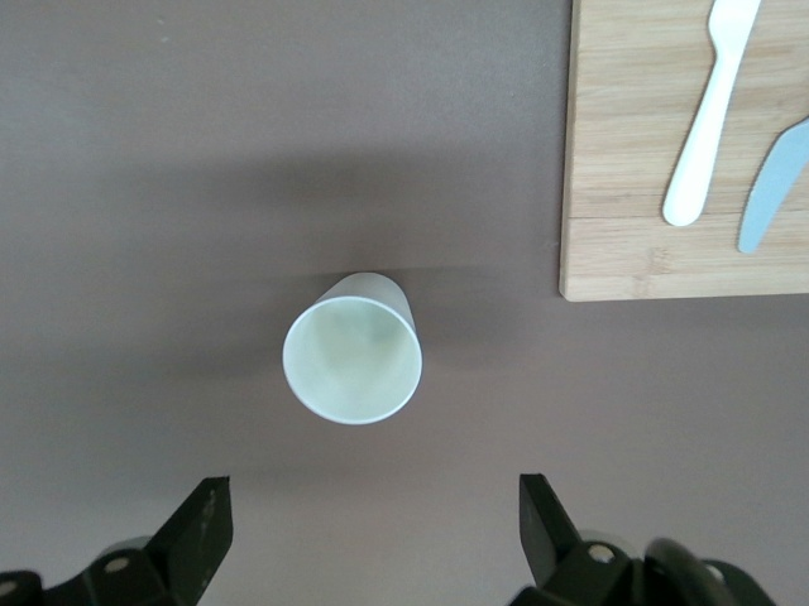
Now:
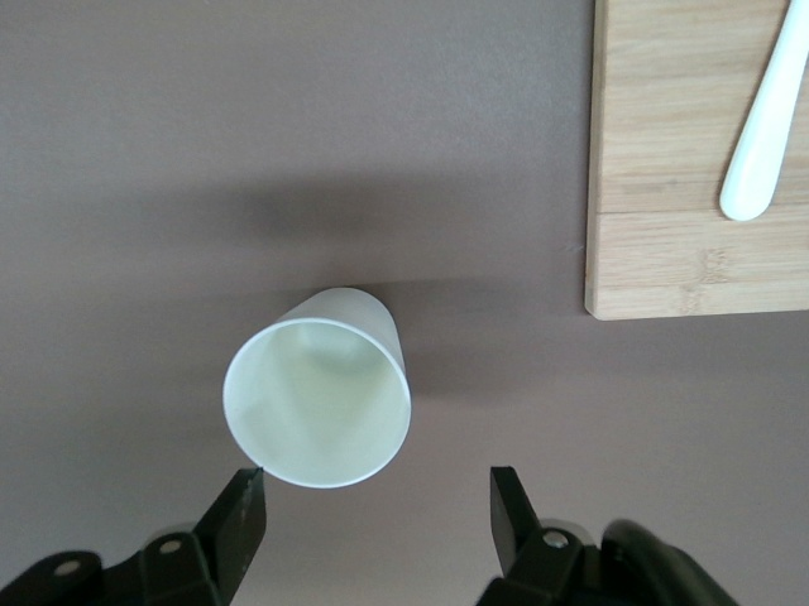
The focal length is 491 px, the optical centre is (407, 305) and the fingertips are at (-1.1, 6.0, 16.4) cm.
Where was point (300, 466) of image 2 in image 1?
[336, 409]
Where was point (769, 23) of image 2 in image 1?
[700, 76]
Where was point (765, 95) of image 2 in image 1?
[697, 129]
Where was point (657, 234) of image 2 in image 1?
[615, 235]
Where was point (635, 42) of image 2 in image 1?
[599, 87]
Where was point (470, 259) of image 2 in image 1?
[469, 250]
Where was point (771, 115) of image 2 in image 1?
[702, 145]
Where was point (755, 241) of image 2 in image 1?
[691, 242]
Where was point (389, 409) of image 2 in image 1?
[405, 366]
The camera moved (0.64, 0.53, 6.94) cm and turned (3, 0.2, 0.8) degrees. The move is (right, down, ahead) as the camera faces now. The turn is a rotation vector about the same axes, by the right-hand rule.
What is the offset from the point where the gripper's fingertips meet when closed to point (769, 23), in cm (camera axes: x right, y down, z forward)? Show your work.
Match in image 1: (700, 76)
Lens distortion: small
Corrected for the turn = (700, 76) rotated by (-3, -0.2, -0.8) degrees = (688, 103)
Shift in x = 688 − 769 = -81 px
Pixels from centre = 688 − 407 = 281 px
Depth = (focal length × move right − pixels from centre × move ahead) ÷ shift = (491 × 0.64 − 281 × 6.94) ÷ (-81) = (314.24 − 1950.14) ÷ (-81) = -1635.9 ÷ (-81) = 20.2 cm
Right of the camera = (x − centre x) × depth ÷ focal length = (769 − 407) × 20.2 ÷ 491 = 14.9 cm
Down from the camera = (y − centre y) × depth ÷ focal length = (23 − 305) × 20.2 ÷ 491 = -11.6 cm
From the fingertips = (right, down, depth) − fingertips = (14.9, -11.6, 20.2) − (-1.1, 6.0, 16.4) = (16.0, -17.6, 3.8) cm
Between the fingers? no
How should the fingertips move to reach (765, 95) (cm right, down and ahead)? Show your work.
Match in image 1: (697, 129)
Lens distortion: small
Corrected for the turn = (697, 129) rotated by (-3, -0.2, -0.8) degrees = (687, 154)
Shift in x = 687 − 765 = -78 px
Pixels from centre = 687 − 407 = 280 px
Depth = (focal length × move right − pixels from centre × move ahead) ÷ shift = (491 × 0.64 − 280 × 6.94) ÷ (-78) = (314.24 − 1943.2) ÷ (-78) = -1628.96 ÷ (-78) = 20.9 cm
Right of the camera ≈ 15.4 cm
Down from the camera ≈ -9.1 cm
From the fingertips = (right, down, depth) − fingertips = (15.4, -9.1, 20.9) − (-1.1, 6.0, 16.4) = (16.5, -15.1, 4.5) cm
Between the fingers? no
